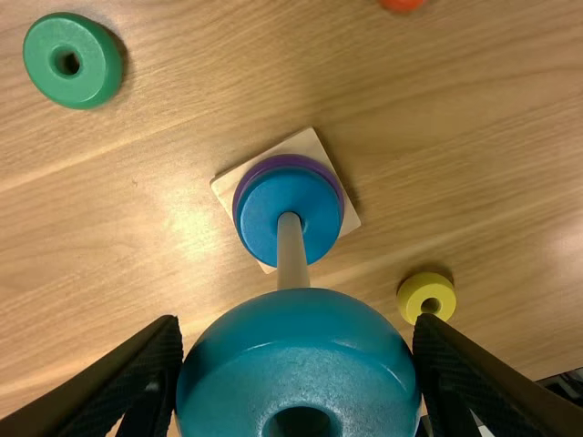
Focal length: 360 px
Prompt: Along the viewing direction, how far away is the point at column 310, row 325? (Unit: mm) Answer in JSON.
Response: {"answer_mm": 77}

Prompt: What is the distance between the camera and the point at column 102, row 238? (Unit: mm) Answer in JSON.
Response: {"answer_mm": 281}

Prompt: Order the point at column 465, row 95 and the point at column 383, row 371 by distance to the camera: which is closest? Answer in JSON.
Response: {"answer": "point at column 383, row 371"}

Prompt: Estimate the distance from the camera to the point at column 297, row 412. (Unit: mm) Answer in JSON.
Response: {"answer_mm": 85}

